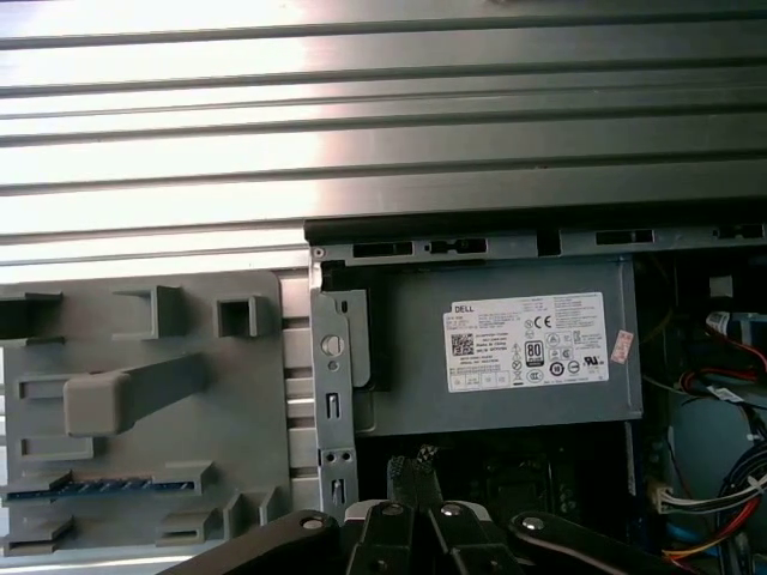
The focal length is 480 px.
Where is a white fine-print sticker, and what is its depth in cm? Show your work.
Position in the image: (547, 340)
Edge pixels: (446, 348), (605, 336)
Size in pixels = √((605 - 446)² + (348 - 336)²) = 159 px
Real size ≈ 7.6 cm
Distance from the camera = focal length × real size / size in pixels = 480 × 7.6 / 159 = 22.9 cm
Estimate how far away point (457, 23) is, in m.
0.39
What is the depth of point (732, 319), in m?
0.31
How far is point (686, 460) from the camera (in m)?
0.36
